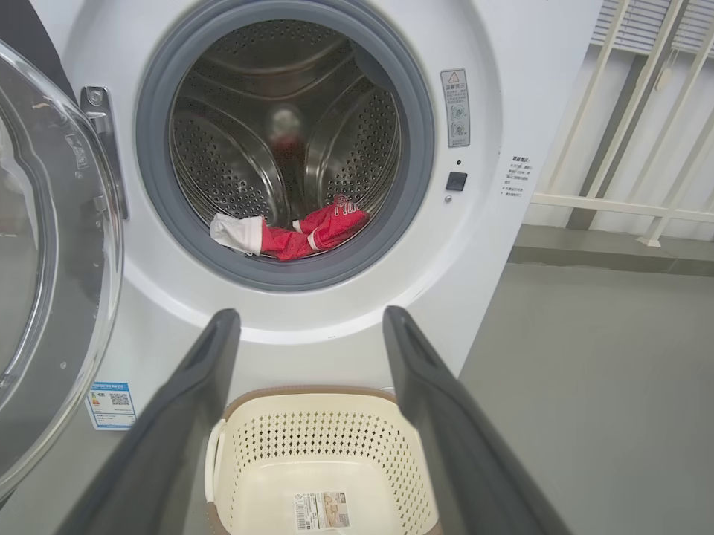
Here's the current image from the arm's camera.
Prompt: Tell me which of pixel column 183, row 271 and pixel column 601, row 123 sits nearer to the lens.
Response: Pixel column 183, row 271

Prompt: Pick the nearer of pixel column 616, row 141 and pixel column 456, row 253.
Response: Pixel column 456, row 253

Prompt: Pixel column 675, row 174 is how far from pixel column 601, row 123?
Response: 0.36 meters

